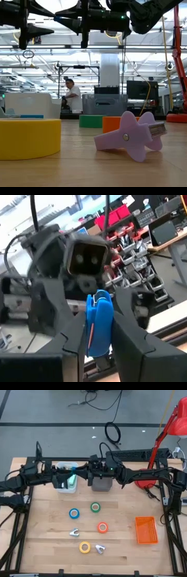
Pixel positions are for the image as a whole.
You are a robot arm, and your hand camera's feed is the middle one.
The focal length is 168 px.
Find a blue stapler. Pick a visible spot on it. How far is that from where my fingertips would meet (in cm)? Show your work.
Where the fingertips would meet: at (96, 317), depth ≈ 10.9 cm
Blue stapler: at (99, 322), depth ≈ 9.4 cm
Forward = object depth - fingertip depth = 9.4 - 10.9 = -1.5 cm
Right of the fingertips ≈ 0.0 cm
Down from the fingertips ≈ 0.0 cm
Straight-line distance = sqrt(forward^2 + right^2 + down^2) = sqrt((-1.5)^2 + 0.0^2 + 0.0^2) = 1.5 cm
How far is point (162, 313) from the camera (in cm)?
59.4
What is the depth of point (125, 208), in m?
1.877
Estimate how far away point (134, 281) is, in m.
2.063
